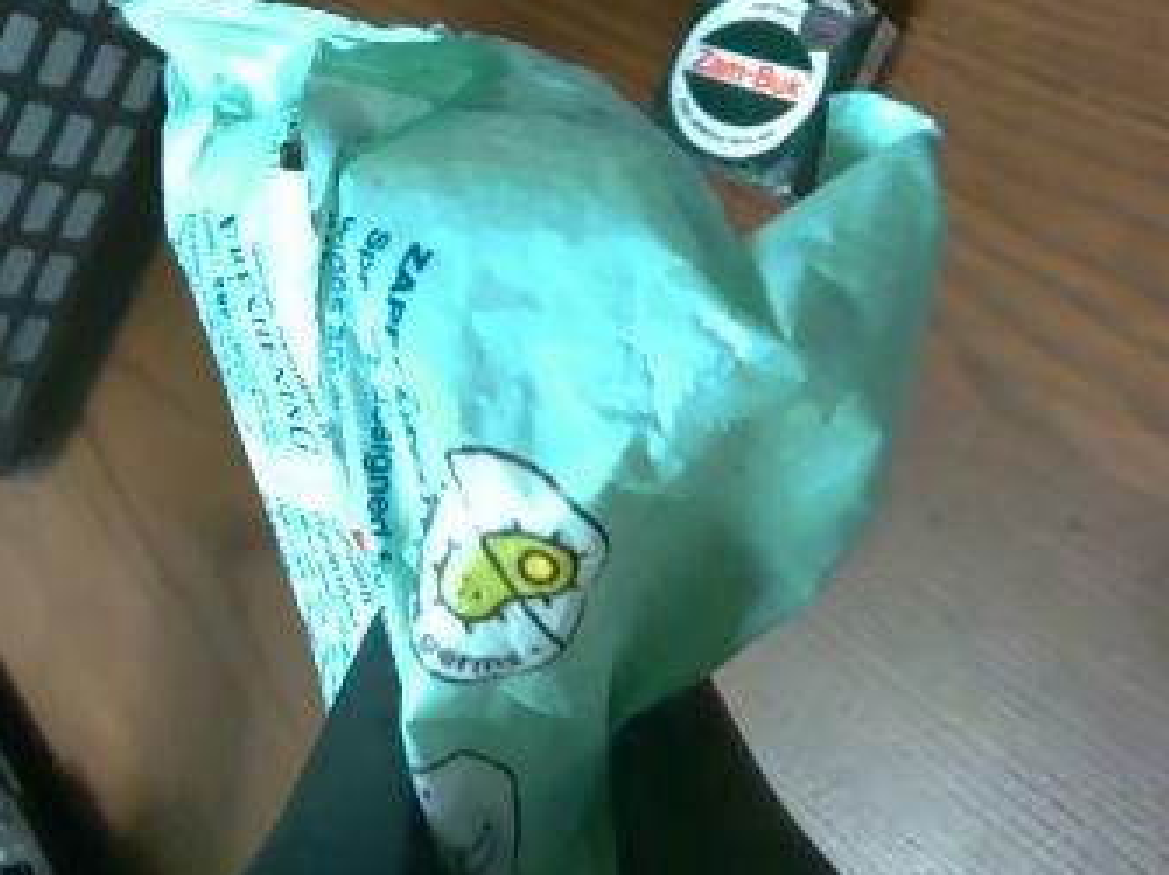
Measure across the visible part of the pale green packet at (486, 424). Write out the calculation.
True span ≈ 5.3 cm
Endpoints: (428, 812), (543, 57)
Apparent span = sqrt((543 - 428)^2 + (812 - 57)^2) = 764 px
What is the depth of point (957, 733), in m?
0.308
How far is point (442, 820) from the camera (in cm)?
6.2
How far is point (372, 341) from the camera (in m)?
0.072
